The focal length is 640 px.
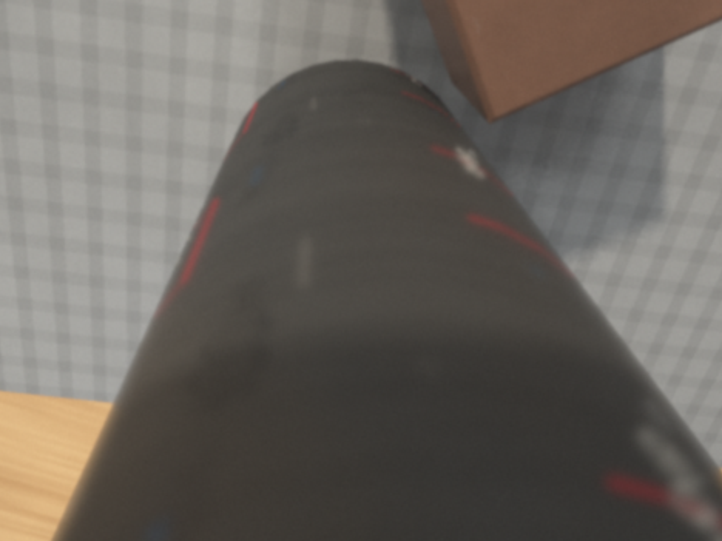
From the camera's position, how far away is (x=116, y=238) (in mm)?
148

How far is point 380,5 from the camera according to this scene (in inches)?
5.05

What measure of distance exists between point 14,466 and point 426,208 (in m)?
0.173

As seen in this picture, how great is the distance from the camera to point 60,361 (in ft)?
0.534

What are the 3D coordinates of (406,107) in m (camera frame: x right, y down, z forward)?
(0.007, -0.024, 0.096)

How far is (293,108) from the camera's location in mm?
99

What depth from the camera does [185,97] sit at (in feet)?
0.440

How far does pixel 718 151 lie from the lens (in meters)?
0.147

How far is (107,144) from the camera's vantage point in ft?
0.451

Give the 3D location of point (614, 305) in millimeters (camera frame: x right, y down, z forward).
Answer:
(64, 9, 164)

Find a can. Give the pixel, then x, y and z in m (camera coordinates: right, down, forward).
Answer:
(394, 426), at (0.002, 0.008, 0.031)

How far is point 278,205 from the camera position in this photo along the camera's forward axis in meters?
0.062
